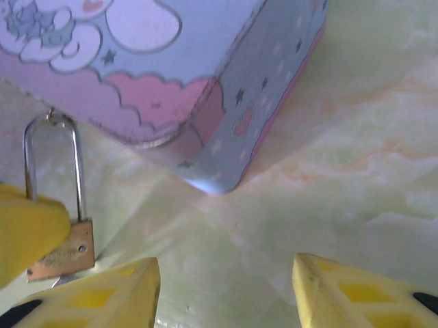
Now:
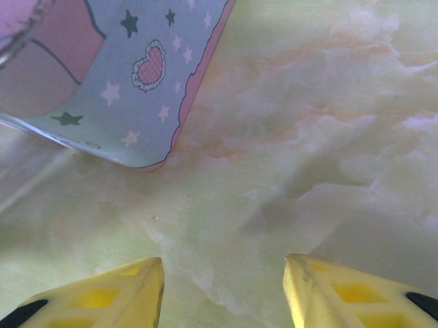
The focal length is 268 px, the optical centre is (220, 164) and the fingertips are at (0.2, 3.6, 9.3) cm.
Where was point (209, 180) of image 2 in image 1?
[286, 199]
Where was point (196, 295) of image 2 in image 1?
[271, 294]
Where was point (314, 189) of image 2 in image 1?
[380, 217]
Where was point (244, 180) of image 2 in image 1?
[318, 201]
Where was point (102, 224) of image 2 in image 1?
[191, 225]
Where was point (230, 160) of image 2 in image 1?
[305, 183]
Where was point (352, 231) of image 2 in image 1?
[414, 257]
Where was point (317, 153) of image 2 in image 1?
[385, 185]
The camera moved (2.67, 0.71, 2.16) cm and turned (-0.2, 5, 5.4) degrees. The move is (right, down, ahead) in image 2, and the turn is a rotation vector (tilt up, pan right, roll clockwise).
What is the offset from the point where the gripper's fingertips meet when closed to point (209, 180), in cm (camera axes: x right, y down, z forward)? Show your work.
In image 1: (286, 199)
Lens distortion: small
Without the rotation = (286, 199) rotated by (0.2, -5, -5.4) degrees = (265, 192)
Parallax in x = 265 − 209 = 56 px
Pixels from centre = 265 − 220 = 45 px
Depth = (focal length × move right − pixels from centre × move ahead) ÷ parallax = (268 × 2.67 − 45 × 2.16) ÷ 56 = (715.56 − 97.2) ÷ 56 = 618.36 ÷ 56 = 11.0 cm
Right of the camera = (x − centre x) × depth ÷ focal length = (209 − 220) × 11.0 ÷ 268 = -0.5 cm
Down from the camera = (y − centre y) × depth ÷ focal length = (180 − 164) × 11.0 ÷ 268 = 0.7 cm
From the fingertips = (right, down, depth) − fingertips = (-0.5, 0.7, 11.0) − (0.2, 3.6, 9.3) = (-0.7, -2.9, 1.7) cm
Between the fingers? no
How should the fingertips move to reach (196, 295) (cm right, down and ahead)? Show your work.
In image 1: (271, 294)
Lens distortion: small
Without the rotation = (271, 294) rotated by (0.2, -5, -5.4) degrees = (259, 287)
Parallax in x = 259 − 196 = 63 px
Pixels from centre = 259 − 220 = 39 px
Depth = (focal length × move right − pixels from centre × move ahead) ÷ parallax = (268 × 2.67 − 39 × 2.16) ÷ 63 = (715.56 − 84.24) ÷ 63 = 631.32 ÷ 63 = 10.0 cm
Right of the camera = (x − centre x) × depth ÷ focal length = (196 − 220) × 10.0 ÷ 268 = -0.9 cm
Down from the camera = (y − centre y) × depth ÷ focal length = (295 − 164) × 10.0 ÷ 268 = 4.9 cm
From the fingertips = (right, down, depth) − fingertips = (-0.9, 4.9, 10.0) − (0.2, 3.6, 9.3) = (-1.1, 1.3, 0.7) cm
Between the fingers? maybe
